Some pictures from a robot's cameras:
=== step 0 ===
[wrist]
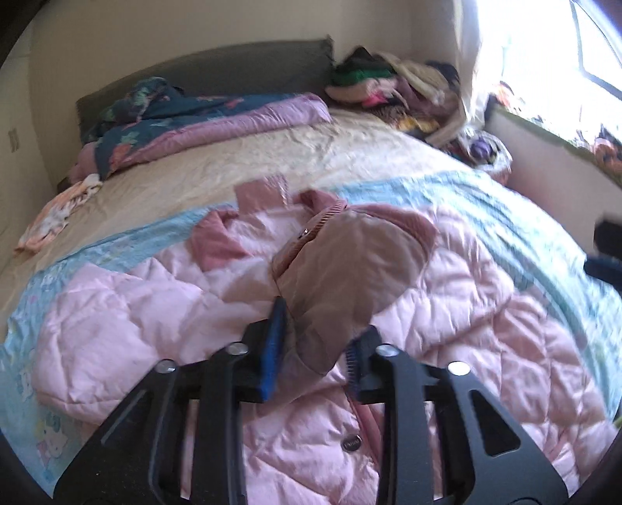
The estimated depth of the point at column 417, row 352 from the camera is 16.5 cm.
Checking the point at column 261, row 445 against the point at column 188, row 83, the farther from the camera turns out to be the point at column 188, row 83.
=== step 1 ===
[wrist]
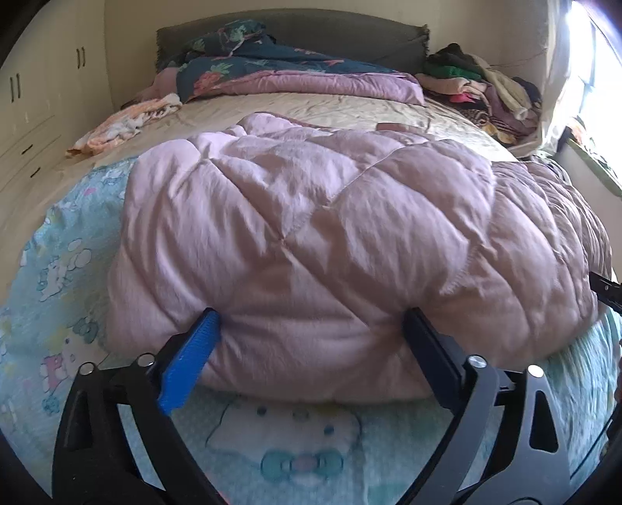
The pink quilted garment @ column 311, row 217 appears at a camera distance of 10.6 cm.
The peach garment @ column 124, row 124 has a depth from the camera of 58.8 cm.
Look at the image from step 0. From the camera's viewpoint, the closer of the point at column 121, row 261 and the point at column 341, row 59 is the point at column 121, row 261.
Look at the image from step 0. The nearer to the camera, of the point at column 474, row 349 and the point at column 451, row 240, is the point at column 474, row 349.
